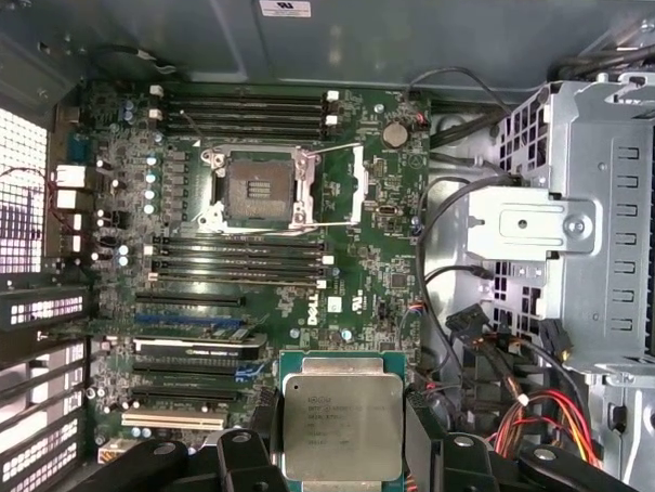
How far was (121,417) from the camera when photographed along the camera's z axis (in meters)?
0.36

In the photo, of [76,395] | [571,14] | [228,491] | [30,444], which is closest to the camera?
[228,491]

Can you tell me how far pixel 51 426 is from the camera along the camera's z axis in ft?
1.03

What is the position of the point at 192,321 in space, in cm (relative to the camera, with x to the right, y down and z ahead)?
(-11.3, 6.3, 35.4)

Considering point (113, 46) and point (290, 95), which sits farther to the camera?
point (290, 95)

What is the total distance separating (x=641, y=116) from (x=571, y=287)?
11.8 centimetres

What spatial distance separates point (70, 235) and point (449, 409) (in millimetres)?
344

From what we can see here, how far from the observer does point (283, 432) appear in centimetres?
14.9

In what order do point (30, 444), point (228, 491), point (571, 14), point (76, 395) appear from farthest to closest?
point (76, 395), point (30, 444), point (571, 14), point (228, 491)

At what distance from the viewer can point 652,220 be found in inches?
11.31

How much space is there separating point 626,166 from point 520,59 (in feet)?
0.34

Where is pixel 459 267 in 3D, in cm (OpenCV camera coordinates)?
(11.4, 1.8, 37.2)

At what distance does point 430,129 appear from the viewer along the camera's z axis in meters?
0.39

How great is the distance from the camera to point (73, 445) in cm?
34.2

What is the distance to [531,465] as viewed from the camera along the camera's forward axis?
94mm

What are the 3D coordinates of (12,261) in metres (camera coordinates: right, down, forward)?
(-0.224, 0.011, 0.297)

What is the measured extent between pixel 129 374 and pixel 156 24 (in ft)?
0.91

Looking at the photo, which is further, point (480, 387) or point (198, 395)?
point (198, 395)

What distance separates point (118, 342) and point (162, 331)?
0.05 m

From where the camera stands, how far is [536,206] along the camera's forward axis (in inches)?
11.32

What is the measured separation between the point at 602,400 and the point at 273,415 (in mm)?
255

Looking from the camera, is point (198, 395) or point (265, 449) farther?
point (198, 395)

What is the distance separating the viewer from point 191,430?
0.35 metres
